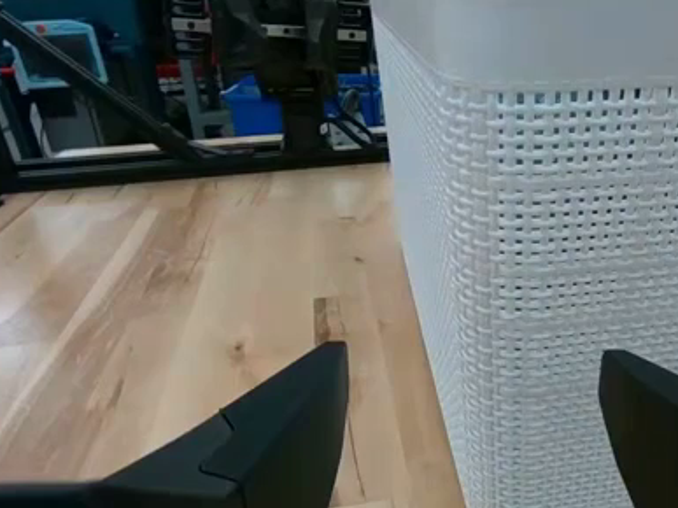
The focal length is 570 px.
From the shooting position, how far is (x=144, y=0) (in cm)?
241.0

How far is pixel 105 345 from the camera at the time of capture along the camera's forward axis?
41.7cm

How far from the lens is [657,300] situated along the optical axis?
0.16 m

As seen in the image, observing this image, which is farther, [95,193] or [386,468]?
[95,193]

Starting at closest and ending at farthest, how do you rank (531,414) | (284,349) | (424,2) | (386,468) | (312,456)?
(312,456), (424,2), (531,414), (386,468), (284,349)

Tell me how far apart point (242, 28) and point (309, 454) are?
48.1 centimetres

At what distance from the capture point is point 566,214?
0.15 metres

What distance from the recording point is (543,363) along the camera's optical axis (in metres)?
0.17

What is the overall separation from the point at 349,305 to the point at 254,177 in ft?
1.10

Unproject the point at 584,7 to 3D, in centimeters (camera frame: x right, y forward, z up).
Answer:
(5.5, 12.1, 5.6)

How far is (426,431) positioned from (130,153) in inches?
24.10

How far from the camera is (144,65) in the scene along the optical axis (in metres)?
2.50

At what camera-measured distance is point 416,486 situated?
0.890ft

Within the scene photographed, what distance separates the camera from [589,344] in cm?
16.8

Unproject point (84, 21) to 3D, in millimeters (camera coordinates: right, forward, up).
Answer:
(-992, 2432, 919)

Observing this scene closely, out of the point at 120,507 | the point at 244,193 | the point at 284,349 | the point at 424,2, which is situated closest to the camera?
the point at 120,507

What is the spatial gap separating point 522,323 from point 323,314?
0.26 meters

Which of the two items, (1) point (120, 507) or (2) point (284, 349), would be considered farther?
(2) point (284, 349)

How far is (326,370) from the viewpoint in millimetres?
91

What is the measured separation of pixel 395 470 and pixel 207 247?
0.32 metres

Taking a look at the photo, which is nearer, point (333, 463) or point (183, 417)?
point (333, 463)

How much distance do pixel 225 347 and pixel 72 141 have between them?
2641 mm

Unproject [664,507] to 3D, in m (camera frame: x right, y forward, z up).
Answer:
(0.048, 0.075, -0.037)
